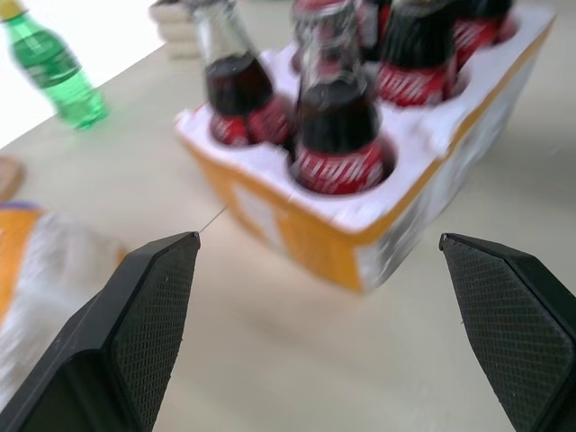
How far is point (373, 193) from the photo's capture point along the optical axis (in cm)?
19.3

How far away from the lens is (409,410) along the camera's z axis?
0.205 metres

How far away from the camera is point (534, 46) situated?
255mm

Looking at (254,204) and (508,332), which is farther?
(254,204)

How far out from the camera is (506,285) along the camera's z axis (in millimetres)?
73

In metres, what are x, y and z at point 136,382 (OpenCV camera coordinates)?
(-0.027, 0.030, 0.063)

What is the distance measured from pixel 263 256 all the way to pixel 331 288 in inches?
2.56

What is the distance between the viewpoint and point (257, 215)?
266 millimetres

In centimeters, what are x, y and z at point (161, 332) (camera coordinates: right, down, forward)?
(-2.7, 2.4, 7.4)

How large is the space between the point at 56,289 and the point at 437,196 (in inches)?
9.86

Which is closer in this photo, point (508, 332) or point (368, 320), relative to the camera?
point (508, 332)

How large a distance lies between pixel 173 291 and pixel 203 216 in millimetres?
264

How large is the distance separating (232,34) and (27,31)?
37.8 centimetres

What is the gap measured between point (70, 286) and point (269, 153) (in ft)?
0.487

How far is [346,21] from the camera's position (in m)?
0.153

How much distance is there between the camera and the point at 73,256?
0.230 metres

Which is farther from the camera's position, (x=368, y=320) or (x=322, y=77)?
(x=368, y=320)

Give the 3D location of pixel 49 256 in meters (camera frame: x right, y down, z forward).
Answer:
(-0.146, 0.024, 0.216)

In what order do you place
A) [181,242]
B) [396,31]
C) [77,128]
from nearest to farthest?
[181,242] < [396,31] < [77,128]

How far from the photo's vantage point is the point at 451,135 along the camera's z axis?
0.203 meters

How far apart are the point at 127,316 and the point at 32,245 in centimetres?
20.4

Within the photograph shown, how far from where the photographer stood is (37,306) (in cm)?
19.2

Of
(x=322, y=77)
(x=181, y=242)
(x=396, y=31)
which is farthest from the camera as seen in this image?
(x=396, y=31)
